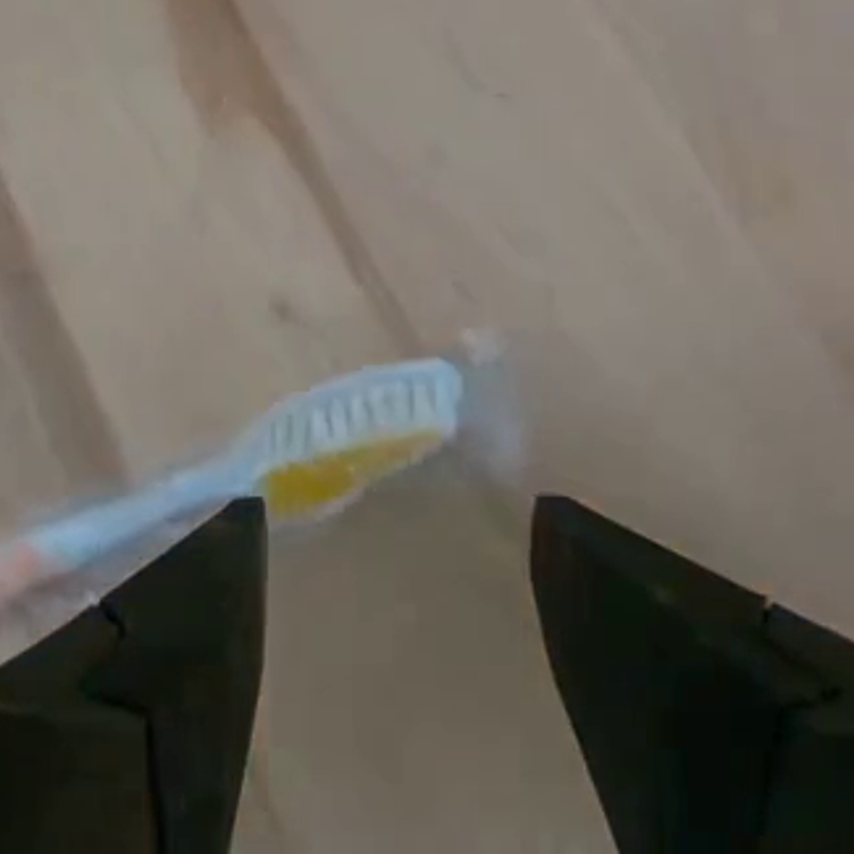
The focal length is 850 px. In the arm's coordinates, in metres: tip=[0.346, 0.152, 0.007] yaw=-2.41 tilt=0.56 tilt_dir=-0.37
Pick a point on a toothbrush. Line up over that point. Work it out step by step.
Toothbrush: pixel (366, 424)
Going straight down, the gripper lands at: (412, 526)
Gap right in the image ≈ -0.006 m
Gap up in the image ≈ 0.015 m
Image right, in the arm's axes = (cos(yaw), sin(yaw)) = (cos(-2.41), sin(-2.41)) = (-0.744, -0.668)
Image up, in the arm's axes = (-sin(yaw), cos(yaw)) = (0.668, -0.744)
Move = gap right × image right + gap up × image up = -0.006 × (-0.744, -0.668) + 0.015 × (0.668, -0.744) = (0.014, -0.007) m
New position = tip + move = (0.346, 0.152) + (0.014, -0.007) = (0.360, 0.145) m
Length of the move = √(0.014² + (-0.007)²) = 0.016 m
Lined up before the move (within 0.02 m)? 0.016 < 0.02, so yes
